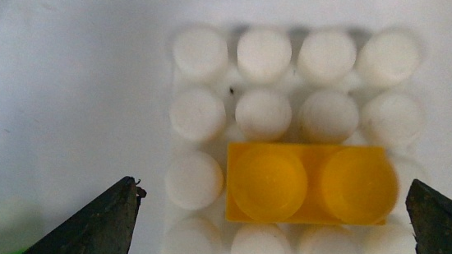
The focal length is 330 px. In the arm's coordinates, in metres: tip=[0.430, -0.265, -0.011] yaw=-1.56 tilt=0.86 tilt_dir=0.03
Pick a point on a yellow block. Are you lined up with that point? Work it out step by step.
Yellow block: at (307, 183)
Going straight down, the gripper lands at: (266, 194)
Offset right in the picture ≈ 0.015 m
Offset up in the picture ≈ 0.006 m
Picture right, in the arm's axes = (cos(yaw), sin(yaw)) = (cos(-1.56), sin(-1.56)) = (0.011, -1.000)
Picture up, in the arm's axes = (-sin(yaw), cos(yaw)) = (1.000, 0.011)
Move = offset right × picture right + offset up × picture up = 0.015 × (0.011, -1.000) + 0.006 × (1.000, 0.011) = (0.006, -0.015) m
Goal = tip + move = (0.430, -0.265) + (0.006, -0.015) = (0.436, -0.280) m
Length of the move = √(0.006² + (-0.015)²) = 0.016 m
Lined up (within 0.02 m)? 0.016 < 0.02, so yes
